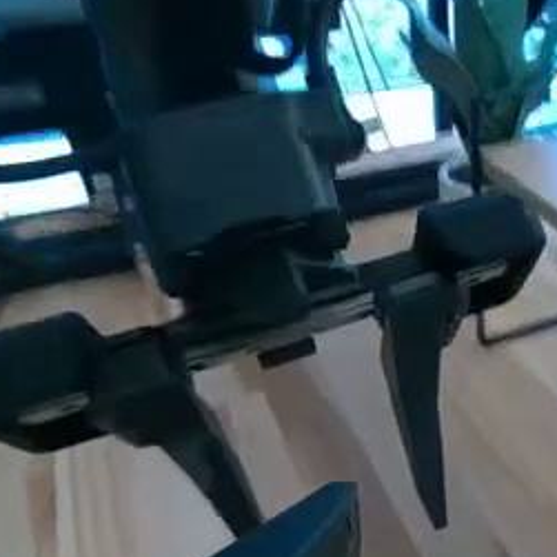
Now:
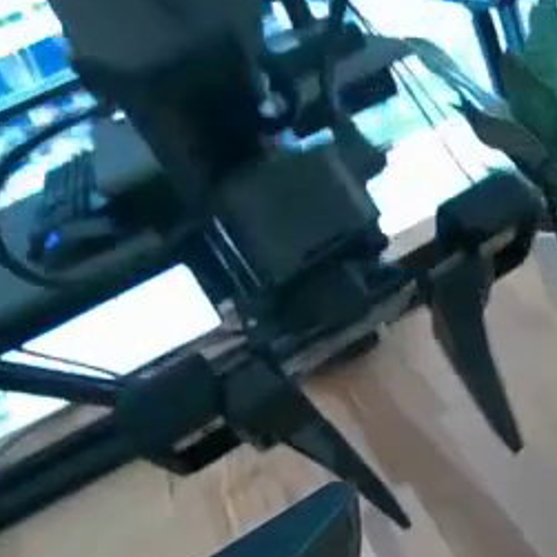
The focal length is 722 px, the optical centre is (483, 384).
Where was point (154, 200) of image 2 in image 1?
[50, 48]
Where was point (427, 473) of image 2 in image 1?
[284, 386]
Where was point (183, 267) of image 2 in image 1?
[59, 134]
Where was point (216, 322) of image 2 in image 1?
[84, 199]
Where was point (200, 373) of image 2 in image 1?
moved
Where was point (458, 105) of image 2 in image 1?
[405, 31]
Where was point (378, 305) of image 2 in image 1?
moved
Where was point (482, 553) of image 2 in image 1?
[325, 470]
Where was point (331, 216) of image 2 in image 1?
moved
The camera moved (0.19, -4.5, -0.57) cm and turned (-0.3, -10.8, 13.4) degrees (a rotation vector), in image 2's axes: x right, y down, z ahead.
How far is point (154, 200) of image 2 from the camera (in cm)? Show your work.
In image 1: (50, 48)
Lens distortion: too large to triangulate
Depth by eye ≈ 92.3 cm
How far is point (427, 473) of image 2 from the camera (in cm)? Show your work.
In image 1: (284, 386)
Lens distortion: small
With the camera's turn undone = (284, 386) rotated by (0.3, 10.8, -13.4) degrees = (429, 411)
Parallax in y = 411 − 473 = -62 px
Pixels from centre = 411 − 384 = 27 px
Depth = (focal length × move down − pixels from centre × move ahead) / parallax = (722 × (-4.5) − 27 × (-0.57)) / (-62) = (-3249 − (-15.39)) / (-62) = -3233.61 / (-62) = 52.2 cm
